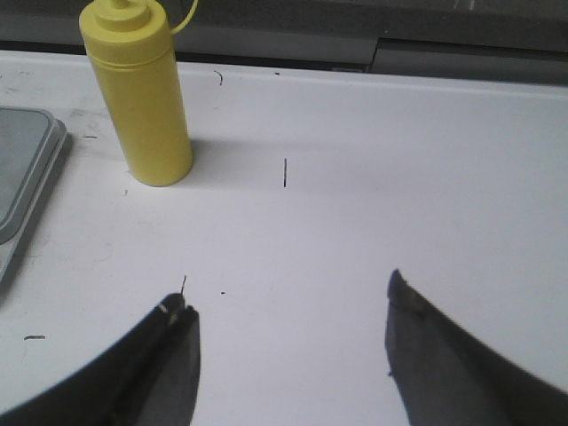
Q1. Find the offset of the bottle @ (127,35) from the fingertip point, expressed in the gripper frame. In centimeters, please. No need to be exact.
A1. left 11 / up 7 / forward 22

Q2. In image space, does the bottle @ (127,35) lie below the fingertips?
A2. no

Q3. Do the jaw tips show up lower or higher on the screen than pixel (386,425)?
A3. higher

